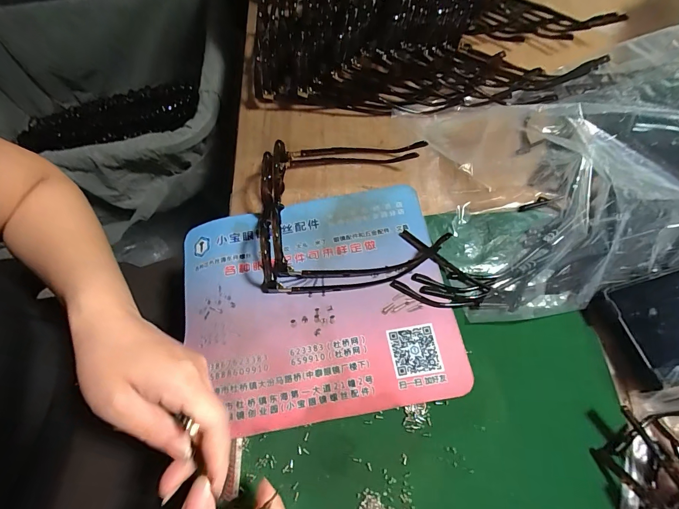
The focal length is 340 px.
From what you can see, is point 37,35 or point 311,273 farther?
point 37,35

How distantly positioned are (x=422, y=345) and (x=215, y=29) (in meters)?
0.756

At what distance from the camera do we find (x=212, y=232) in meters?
0.336

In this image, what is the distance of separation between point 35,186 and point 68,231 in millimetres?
59

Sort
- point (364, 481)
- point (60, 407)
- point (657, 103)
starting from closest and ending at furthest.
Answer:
1. point (364, 481)
2. point (657, 103)
3. point (60, 407)

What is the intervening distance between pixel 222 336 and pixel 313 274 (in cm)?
9.4

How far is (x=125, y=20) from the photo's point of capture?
0.785 meters

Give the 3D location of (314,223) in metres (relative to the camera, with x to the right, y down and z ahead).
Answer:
(-0.025, -0.031, 0.335)

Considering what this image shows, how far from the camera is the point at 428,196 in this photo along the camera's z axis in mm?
348

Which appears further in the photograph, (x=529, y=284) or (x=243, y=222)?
(x=243, y=222)

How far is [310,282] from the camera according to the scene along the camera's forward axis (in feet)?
1.021

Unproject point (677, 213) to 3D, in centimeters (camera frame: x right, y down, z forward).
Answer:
(25.3, -3.1, 25.6)

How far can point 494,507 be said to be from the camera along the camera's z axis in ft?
0.768

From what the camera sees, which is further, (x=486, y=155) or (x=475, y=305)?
(x=486, y=155)

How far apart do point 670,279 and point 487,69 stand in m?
0.257

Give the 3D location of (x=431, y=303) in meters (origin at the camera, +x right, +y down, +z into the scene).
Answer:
(0.080, 0.043, 0.295)

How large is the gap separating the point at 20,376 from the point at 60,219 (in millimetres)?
156

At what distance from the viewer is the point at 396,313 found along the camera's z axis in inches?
11.56

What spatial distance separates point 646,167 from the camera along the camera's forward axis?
255 mm

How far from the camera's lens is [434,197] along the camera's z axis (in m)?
0.346

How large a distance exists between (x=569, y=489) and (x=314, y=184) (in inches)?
12.70

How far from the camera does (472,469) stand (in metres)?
0.244

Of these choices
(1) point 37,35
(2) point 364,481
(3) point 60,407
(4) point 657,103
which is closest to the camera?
(2) point 364,481
